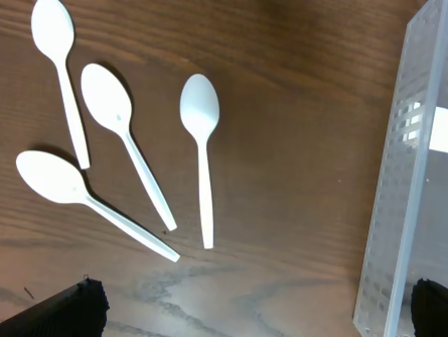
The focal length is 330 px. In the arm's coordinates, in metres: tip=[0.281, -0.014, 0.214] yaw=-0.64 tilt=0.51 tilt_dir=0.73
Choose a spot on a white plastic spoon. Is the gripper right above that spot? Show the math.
White plastic spoon: at (52, 26)
Going straight down, the gripper lands at: (229, 226)
Error right in the picture ≈ -0.168 m
Error up in the picture ≈ 0.189 m
Picture right, in the arm's axes = (cos(yaw), sin(yaw)) = (cos(-0.64), sin(-0.64)) = (0.802, -0.597)
Picture up, in the arm's axes = (-sin(yaw), cos(yaw)) = (0.597, 0.802)
Move = error right × picture right + error up × picture up = -0.168 × (0.802, -0.597) + 0.189 × (0.597, 0.802) = (-0.022, 0.252) m
Goal = tip + move = (0.281, -0.014) + (-0.022, 0.252) = (0.259, 0.238) m
Length of the move = √((-0.022)² + 0.252²) = 0.253 m
Lined up (within 0.02 m)? 0.253 ≥ 0.02, so no
